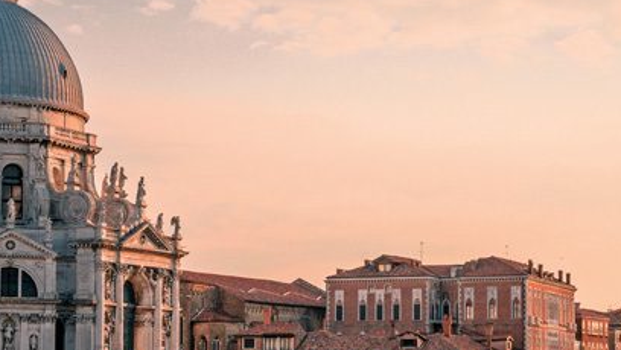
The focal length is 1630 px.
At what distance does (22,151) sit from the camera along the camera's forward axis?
78.1 metres

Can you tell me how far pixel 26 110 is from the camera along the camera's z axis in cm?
7869

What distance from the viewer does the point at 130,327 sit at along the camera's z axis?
7734 cm

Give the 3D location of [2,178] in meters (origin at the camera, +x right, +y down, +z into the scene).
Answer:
(-14.54, 0.19, 77.60)

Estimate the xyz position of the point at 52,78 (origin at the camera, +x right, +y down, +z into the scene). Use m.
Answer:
(-12.54, -4.69, 80.03)

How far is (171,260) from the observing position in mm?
79842

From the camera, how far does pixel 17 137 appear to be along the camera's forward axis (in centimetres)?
7777

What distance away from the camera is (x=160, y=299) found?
78417 mm

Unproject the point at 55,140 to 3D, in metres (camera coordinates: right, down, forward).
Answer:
(-12.23, -1.63, 78.92)

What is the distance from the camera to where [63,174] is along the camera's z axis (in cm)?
7999

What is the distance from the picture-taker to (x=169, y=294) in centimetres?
7998

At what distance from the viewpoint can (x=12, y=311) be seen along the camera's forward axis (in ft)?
237
